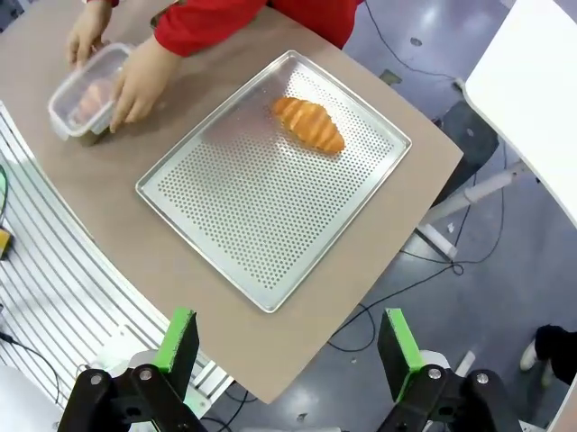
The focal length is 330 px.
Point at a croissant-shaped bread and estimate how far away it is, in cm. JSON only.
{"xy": [303, 117], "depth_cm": 52.3}
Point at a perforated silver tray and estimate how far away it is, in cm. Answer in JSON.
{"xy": [261, 202], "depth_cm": 52.9}
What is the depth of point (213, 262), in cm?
49.6
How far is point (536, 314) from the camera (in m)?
1.480
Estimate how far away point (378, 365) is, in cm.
136.0
